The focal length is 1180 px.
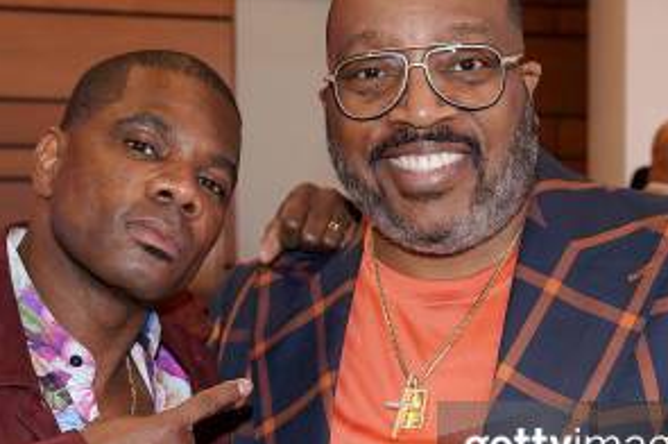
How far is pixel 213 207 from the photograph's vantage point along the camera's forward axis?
1.46 meters

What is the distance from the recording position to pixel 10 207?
486cm

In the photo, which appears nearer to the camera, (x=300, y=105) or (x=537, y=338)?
(x=537, y=338)

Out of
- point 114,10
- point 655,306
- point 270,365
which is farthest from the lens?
point 114,10

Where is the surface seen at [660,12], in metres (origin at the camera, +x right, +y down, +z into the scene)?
(1.35, -0.86, 4.98)

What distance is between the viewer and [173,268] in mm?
1416

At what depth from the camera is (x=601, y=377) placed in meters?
1.31

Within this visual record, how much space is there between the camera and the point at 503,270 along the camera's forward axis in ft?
5.00

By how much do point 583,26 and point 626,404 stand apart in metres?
4.54

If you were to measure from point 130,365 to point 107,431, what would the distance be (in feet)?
1.44

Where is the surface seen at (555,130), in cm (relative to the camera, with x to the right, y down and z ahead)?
(103, -42, 557)

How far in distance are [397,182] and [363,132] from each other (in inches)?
3.0

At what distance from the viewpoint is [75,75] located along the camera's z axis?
194 inches

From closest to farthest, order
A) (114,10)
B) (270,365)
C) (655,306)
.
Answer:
(655,306) → (270,365) → (114,10)

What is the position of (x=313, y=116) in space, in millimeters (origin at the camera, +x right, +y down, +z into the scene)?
(-93, -472, 5381)

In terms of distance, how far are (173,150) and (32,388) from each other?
0.33m

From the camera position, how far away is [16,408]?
1314mm

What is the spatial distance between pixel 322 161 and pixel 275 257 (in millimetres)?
3640

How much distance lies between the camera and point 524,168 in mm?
1516

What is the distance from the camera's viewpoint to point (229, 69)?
5118mm

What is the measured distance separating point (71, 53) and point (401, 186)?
3.68 meters

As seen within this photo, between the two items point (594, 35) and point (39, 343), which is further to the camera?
point (594, 35)

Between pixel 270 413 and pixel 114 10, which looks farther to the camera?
pixel 114 10
